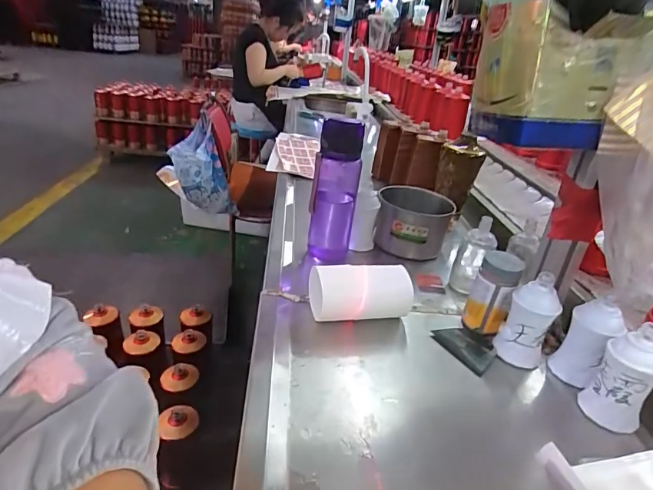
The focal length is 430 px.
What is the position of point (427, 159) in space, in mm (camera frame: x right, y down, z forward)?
(241, -205, 1022)

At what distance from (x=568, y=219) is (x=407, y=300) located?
0.225 m

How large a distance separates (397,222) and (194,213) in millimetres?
1824

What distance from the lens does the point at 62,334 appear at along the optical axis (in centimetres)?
27.3

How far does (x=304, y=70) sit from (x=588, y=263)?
2230mm

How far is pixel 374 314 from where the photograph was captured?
58.6 centimetres

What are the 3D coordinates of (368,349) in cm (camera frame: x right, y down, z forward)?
(5.4, 13.4, 54.9)

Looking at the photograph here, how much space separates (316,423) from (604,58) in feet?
1.473

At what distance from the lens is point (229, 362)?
1.293m

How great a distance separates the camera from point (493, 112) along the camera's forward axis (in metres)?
0.479

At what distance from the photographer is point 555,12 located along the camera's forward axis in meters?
0.399

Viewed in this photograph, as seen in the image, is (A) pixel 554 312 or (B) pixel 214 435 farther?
(B) pixel 214 435

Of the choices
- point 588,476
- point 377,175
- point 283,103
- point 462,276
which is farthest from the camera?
point 283,103

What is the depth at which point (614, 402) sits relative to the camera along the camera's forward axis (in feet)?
1.498

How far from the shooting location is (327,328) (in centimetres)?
56.1

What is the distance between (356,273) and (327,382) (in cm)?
15.6

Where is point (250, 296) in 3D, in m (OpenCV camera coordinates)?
(-0.290, 0.196, 1.639)

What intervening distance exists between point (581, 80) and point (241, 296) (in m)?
1.396

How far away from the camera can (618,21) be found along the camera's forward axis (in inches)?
14.91

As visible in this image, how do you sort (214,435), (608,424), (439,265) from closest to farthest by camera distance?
1. (608,424)
2. (439,265)
3. (214,435)

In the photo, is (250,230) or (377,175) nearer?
(377,175)

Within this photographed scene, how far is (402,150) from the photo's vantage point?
3.562 feet

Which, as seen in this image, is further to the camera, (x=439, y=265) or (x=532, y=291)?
(x=439, y=265)
